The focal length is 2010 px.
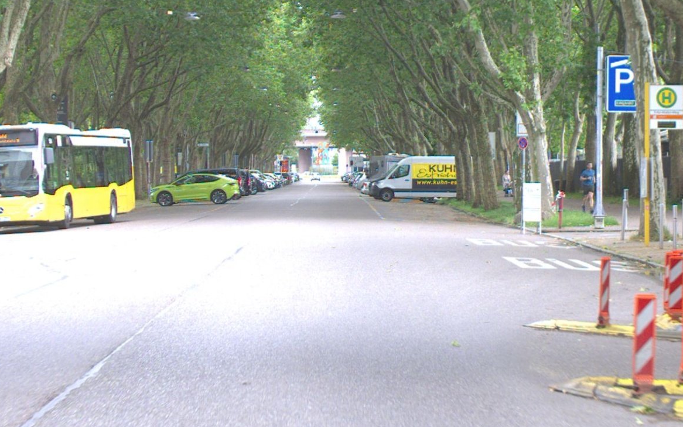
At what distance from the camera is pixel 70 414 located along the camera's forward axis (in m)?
12.6

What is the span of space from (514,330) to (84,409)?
7366 mm

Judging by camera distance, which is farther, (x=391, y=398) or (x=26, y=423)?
(x=391, y=398)

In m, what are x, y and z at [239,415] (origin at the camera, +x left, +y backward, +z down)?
(0.64, -12.58, 1.26)

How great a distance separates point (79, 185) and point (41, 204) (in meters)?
1.88

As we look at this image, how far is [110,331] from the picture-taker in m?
18.9

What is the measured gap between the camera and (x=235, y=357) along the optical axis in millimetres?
16340

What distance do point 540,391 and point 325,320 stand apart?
21.5ft

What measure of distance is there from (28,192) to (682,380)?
42.6 meters

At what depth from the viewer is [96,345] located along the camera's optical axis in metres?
17.4

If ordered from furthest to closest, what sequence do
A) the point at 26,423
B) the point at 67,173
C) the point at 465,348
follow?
the point at 67,173, the point at 465,348, the point at 26,423

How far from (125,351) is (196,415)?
440cm

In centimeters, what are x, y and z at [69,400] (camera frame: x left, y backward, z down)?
(181, -1339, 124)

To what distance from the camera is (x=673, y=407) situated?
1311 cm

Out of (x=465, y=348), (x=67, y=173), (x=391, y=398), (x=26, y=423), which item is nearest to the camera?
(x=26, y=423)

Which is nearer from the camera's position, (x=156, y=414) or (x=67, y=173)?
(x=156, y=414)

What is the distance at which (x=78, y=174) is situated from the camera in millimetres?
57892

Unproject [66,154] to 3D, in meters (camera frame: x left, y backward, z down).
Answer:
(7.77, -56.60, -1.63)

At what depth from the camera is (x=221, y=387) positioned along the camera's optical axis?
14108mm

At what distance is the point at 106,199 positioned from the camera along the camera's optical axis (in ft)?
201

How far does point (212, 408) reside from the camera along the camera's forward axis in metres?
13.0

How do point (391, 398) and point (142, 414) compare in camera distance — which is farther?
point (391, 398)

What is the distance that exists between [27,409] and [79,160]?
150 ft
